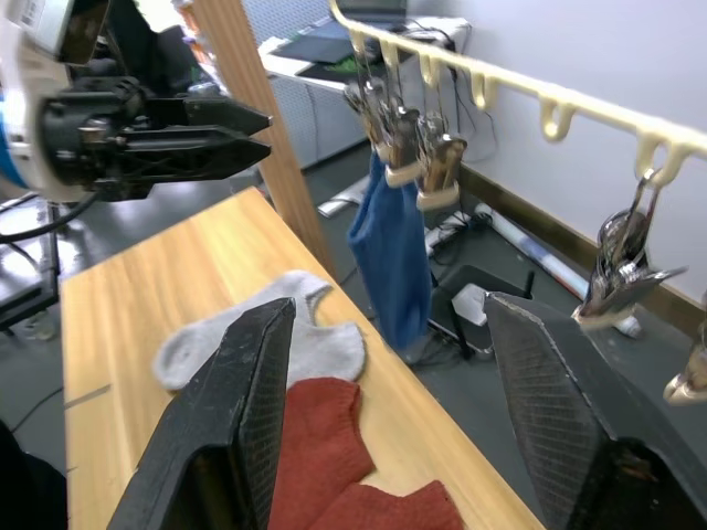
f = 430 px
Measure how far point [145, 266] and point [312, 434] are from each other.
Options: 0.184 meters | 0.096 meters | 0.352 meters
0.352 meters
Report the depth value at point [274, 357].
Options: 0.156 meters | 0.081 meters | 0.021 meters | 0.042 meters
0.081 meters
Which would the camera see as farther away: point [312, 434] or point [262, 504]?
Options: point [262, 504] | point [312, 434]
point [312, 434]
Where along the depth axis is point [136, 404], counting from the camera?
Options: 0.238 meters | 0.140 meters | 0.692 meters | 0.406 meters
0.406 meters
